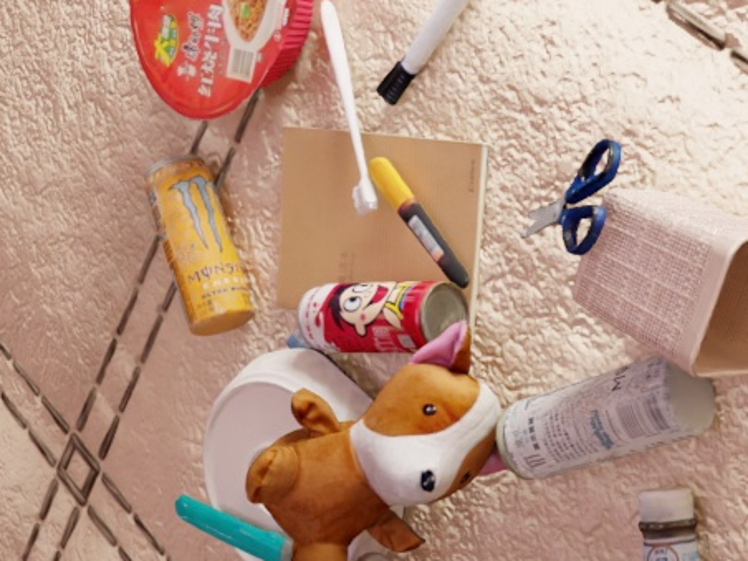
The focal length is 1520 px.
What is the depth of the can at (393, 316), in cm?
113.9
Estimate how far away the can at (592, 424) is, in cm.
101.8
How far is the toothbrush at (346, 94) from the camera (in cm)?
116.5
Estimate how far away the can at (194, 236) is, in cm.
128.3
